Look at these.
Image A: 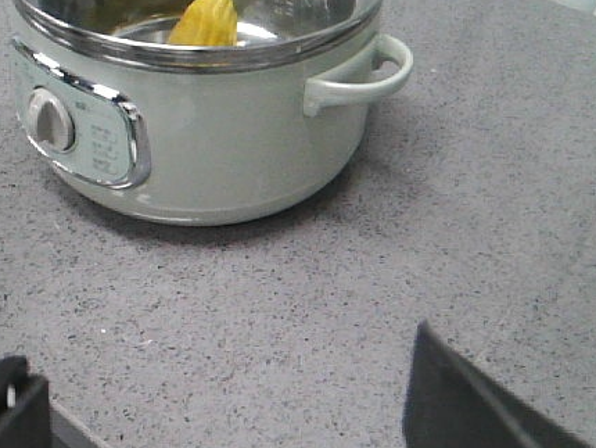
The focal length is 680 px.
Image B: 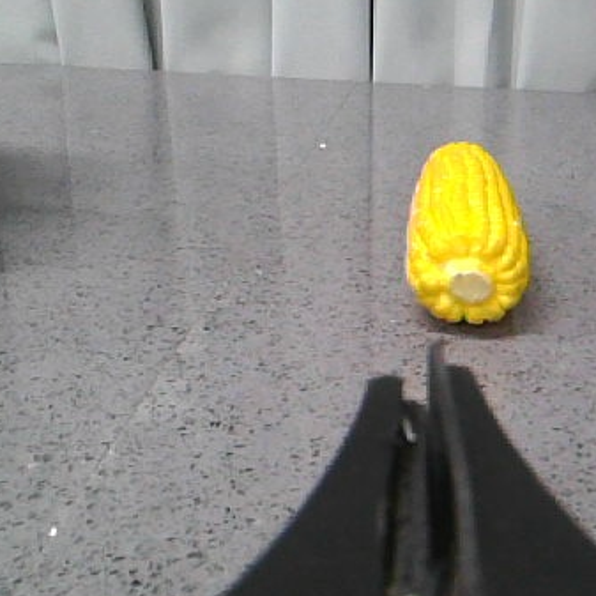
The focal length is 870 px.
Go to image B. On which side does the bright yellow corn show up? right
